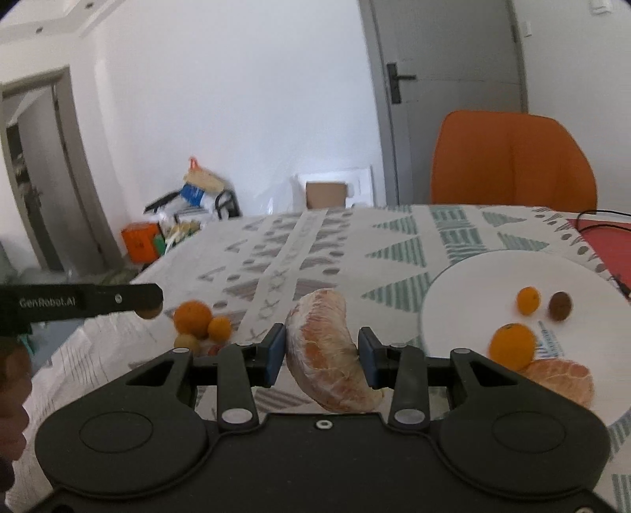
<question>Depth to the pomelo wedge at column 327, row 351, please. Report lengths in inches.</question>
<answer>approx. 4.4 inches</answer>
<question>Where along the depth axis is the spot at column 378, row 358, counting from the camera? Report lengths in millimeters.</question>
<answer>approx. 93 millimeters</answer>
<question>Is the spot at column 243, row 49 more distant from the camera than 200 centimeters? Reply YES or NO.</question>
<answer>NO</answer>
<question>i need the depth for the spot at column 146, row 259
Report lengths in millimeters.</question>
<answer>approx. 2244 millimeters</answer>
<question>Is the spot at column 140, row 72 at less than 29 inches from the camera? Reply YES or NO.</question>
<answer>NO</answer>
